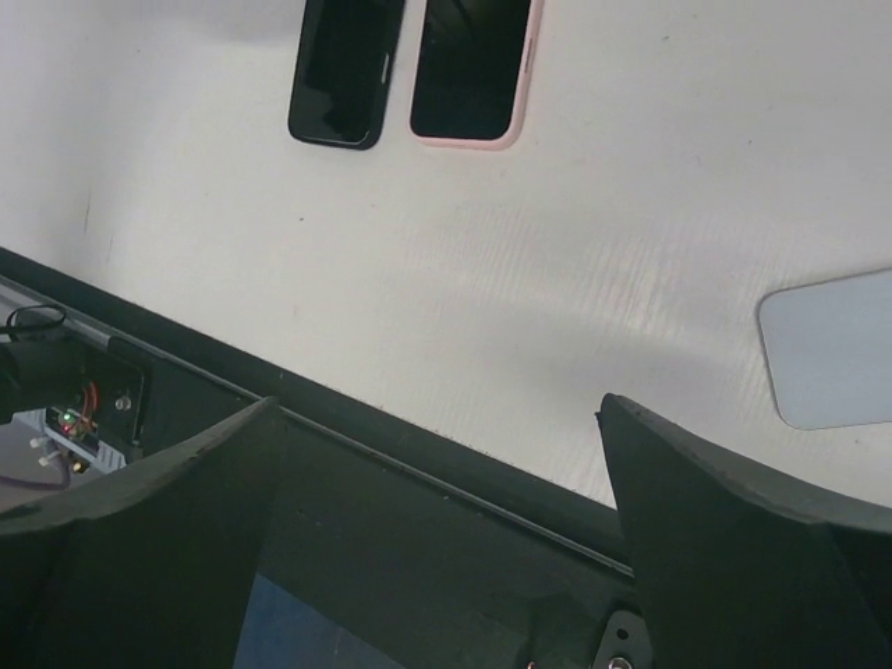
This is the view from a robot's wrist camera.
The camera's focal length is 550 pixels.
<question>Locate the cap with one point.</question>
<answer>Cap not visible.</answer>
